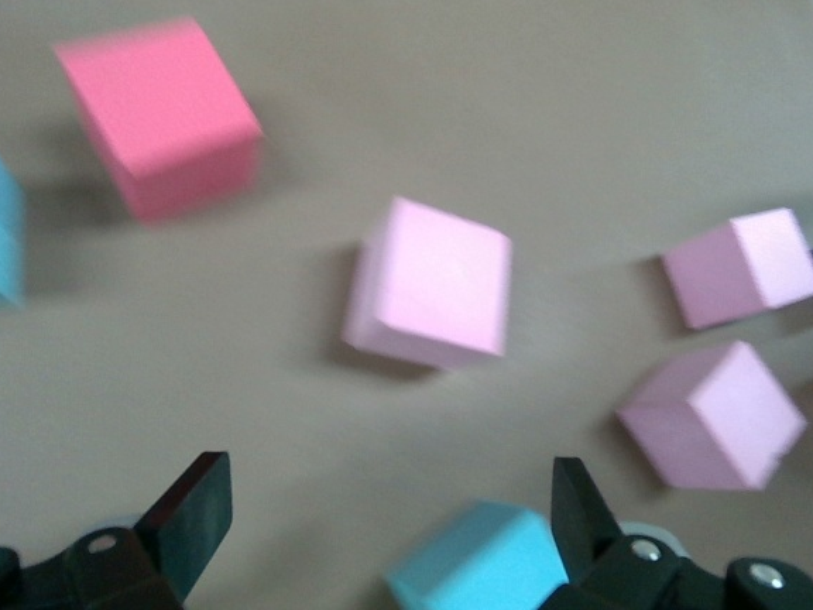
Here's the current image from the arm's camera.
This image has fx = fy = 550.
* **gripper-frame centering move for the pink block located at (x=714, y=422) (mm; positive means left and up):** -167, -28
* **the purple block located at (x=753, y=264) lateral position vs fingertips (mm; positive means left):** -214
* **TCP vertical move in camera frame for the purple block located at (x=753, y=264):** up
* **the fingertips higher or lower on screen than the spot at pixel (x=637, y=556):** higher
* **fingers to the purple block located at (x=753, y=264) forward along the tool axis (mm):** 181
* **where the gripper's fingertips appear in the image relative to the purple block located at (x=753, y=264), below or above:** below
